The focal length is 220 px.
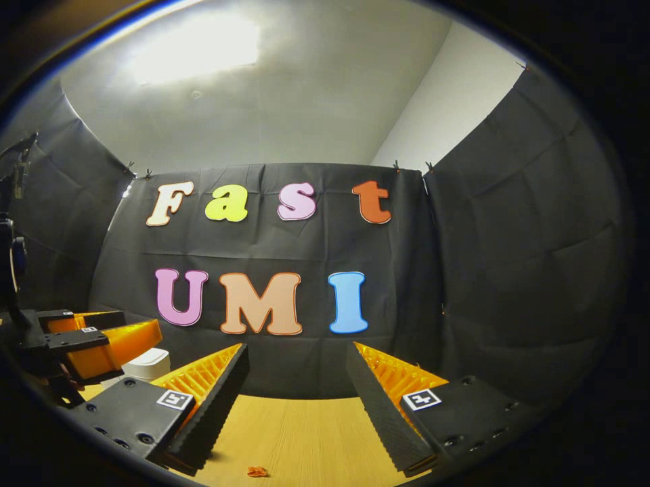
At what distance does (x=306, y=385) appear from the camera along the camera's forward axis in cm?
70.9

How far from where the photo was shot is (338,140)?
2.177 m

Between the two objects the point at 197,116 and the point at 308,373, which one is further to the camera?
the point at 197,116

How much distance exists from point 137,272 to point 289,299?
827mm

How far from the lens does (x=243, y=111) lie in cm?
165.0

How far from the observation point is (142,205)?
40.70 inches

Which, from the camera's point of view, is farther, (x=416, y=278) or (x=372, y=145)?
(x=372, y=145)

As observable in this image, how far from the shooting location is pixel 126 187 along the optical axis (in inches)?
45.23

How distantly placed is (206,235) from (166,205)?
1.365ft

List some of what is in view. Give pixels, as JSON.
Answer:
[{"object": "small orange scrap", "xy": [257, 471]}]

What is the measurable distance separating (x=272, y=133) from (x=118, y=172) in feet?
4.925

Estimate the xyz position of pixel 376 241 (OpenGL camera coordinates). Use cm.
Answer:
(23.3, 1.3, -99.5)

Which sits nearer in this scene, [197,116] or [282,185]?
[282,185]

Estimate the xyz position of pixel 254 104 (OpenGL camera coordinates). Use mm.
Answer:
(-574, 1468, -1596)

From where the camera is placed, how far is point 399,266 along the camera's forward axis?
3.046 ft

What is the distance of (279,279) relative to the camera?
2.906ft

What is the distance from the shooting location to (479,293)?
0.718m

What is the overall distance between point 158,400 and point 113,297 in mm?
1283
